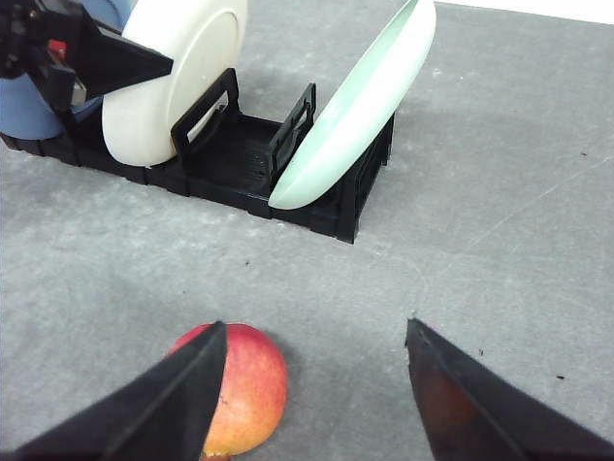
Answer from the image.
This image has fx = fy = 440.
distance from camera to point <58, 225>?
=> 413 mm
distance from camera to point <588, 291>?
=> 339 mm
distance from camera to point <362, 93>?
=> 261 mm
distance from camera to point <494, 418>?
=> 75 mm
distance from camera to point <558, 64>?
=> 535 mm
